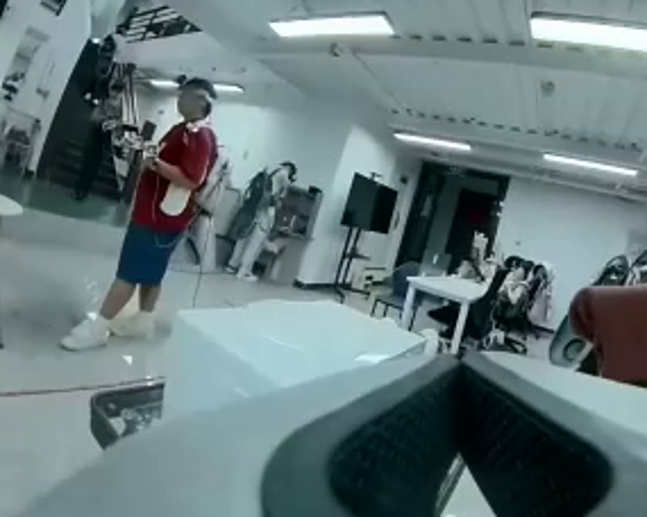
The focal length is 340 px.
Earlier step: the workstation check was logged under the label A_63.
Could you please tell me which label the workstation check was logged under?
The workstation check was logged under the label A_63.

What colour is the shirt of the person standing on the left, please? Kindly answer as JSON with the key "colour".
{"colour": "red"}

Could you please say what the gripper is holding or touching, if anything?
The gripper does not appear to be holding anything.

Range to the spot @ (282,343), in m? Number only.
0.63

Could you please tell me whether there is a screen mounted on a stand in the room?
Yes, there is.

